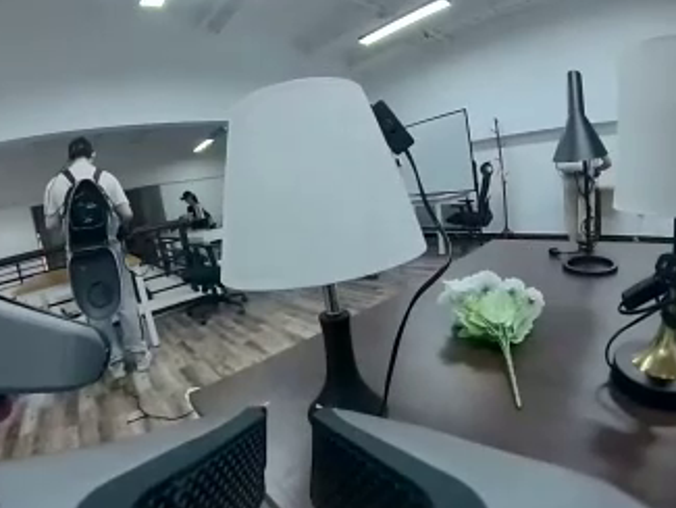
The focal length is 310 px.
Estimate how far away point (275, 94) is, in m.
0.26
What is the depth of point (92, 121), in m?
2.76
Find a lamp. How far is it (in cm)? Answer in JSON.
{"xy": [579, 153], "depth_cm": 58.1}
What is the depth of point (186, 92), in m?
3.34
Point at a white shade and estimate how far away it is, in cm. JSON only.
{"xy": [315, 209], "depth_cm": 24.5}
